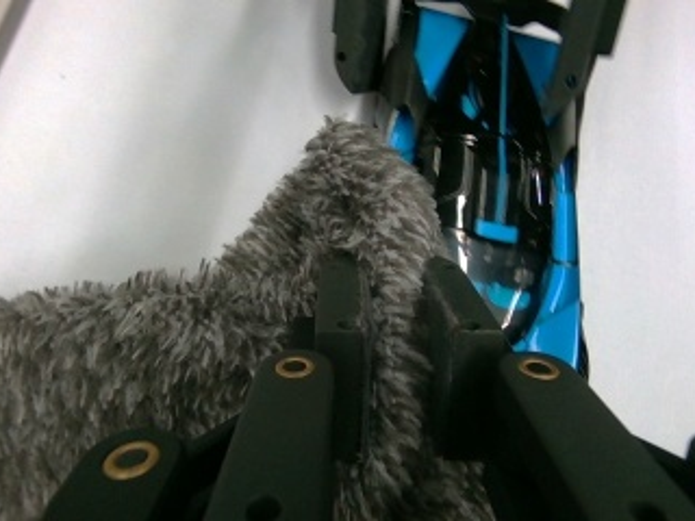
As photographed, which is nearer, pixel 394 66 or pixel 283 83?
pixel 394 66

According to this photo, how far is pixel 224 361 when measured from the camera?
9.8cm

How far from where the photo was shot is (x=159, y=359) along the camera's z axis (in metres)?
0.10

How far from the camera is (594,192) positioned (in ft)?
0.57

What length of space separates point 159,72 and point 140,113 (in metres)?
0.02

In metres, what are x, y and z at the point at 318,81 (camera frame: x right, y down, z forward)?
(-0.011, -0.067, 0.176)

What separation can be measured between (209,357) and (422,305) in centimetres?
4.6

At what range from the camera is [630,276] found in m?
0.17

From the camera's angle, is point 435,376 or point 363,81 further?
point 363,81

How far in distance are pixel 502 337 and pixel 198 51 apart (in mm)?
158

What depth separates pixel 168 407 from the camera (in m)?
0.10

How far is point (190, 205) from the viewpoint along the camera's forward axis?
0.514ft

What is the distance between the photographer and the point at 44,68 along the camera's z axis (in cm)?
16.6

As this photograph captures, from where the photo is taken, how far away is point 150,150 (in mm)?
161

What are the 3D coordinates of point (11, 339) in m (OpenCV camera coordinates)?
(-0.071, 0.017, 0.098)

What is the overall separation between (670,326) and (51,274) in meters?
0.20

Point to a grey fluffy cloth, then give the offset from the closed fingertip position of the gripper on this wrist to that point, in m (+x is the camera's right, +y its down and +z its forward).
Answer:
(157, 359), offset (-0.050, 0.014, -0.014)

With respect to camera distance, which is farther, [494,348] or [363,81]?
[363,81]
